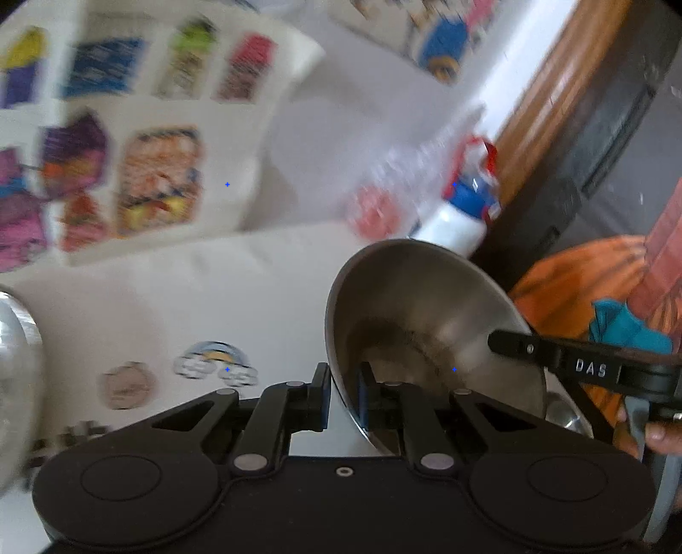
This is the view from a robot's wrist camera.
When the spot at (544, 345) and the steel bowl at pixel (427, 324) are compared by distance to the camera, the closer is the spot at (544, 345).
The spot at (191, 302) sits 23.8 cm from the camera.
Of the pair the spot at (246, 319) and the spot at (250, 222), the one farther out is the spot at (250, 222).
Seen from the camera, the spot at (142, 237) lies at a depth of 23.8 cm.
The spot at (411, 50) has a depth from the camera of 27.2 cm.
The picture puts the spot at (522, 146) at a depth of 39.1 cm.
